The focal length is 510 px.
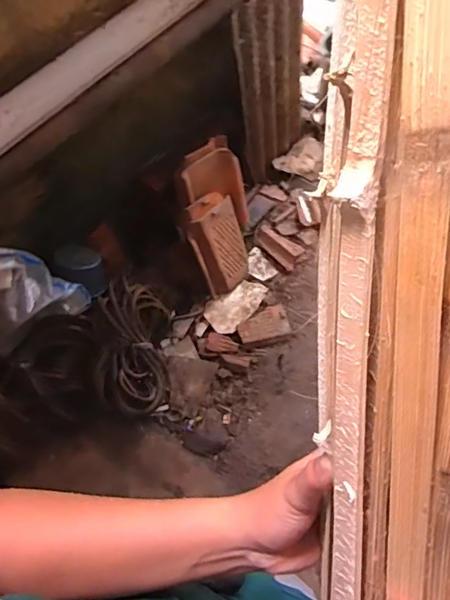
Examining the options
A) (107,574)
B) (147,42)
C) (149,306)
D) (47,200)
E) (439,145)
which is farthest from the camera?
(149,306)

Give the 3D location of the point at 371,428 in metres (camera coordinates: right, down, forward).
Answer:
(0.078, 0.068, 0.266)

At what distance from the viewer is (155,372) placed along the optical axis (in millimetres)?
1632

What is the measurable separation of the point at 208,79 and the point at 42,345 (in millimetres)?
936

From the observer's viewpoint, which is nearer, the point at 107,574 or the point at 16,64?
the point at 107,574

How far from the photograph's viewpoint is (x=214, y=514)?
40.7 cm

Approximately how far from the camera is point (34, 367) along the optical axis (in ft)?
4.904

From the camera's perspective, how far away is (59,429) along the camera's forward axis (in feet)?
5.100

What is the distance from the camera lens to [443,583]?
0.246m

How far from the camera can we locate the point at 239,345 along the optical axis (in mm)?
1737

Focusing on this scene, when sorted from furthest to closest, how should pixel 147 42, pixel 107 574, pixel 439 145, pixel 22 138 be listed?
pixel 147 42 > pixel 22 138 > pixel 107 574 > pixel 439 145

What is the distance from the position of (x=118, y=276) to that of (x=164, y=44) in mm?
679

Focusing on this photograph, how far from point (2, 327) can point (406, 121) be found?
1.304 m

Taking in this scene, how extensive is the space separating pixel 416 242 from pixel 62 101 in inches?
46.55

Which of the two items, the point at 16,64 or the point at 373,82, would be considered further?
the point at 16,64

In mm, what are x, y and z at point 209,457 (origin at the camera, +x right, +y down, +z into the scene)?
(-48, 489, 1582)

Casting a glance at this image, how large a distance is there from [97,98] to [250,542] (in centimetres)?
117.6

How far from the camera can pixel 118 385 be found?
157.8 cm

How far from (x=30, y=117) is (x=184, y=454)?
1040mm

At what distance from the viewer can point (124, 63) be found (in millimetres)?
1288

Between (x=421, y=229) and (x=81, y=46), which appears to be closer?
(x=421, y=229)

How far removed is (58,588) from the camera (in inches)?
15.23

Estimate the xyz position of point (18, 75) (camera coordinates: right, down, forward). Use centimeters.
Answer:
(-47.8, -52.2, 119.4)
